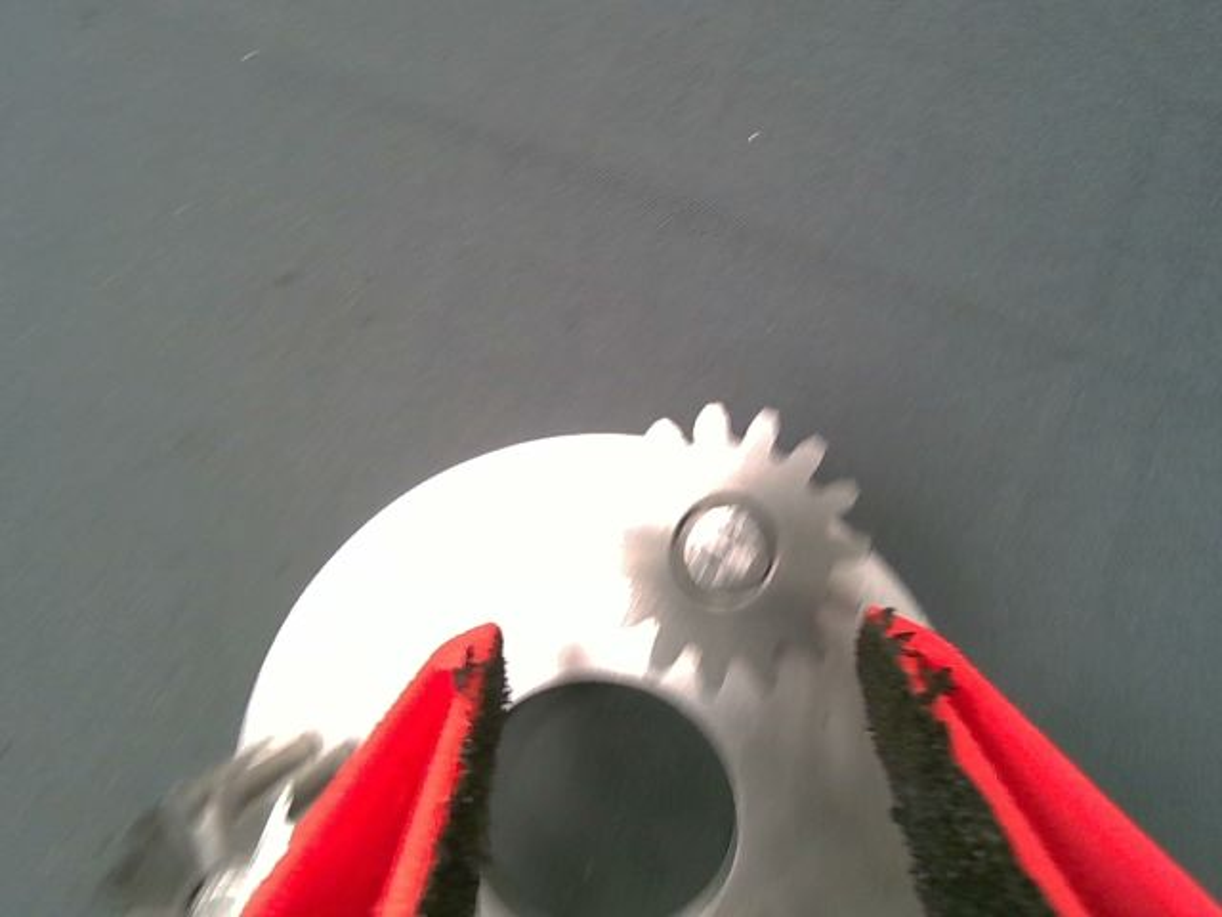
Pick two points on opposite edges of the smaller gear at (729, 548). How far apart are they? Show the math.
Real size ≈ 3.5 cm
Edges: (635, 530), (834, 569)
Apparent size = √((834 − 635)² + (569 − 530)²) = 203 px
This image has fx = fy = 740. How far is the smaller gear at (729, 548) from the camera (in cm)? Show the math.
Depth = focal length × real size / apparent size = 740 × 3.5 / 203 = 12.8 cm
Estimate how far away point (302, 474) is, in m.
0.149
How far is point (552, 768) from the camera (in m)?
0.142
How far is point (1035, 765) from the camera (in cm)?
6.6
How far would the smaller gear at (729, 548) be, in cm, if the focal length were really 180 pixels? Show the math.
Depth = focal length × real size / apparent size = 180 × 3.5 / 203 = 3.1 cm
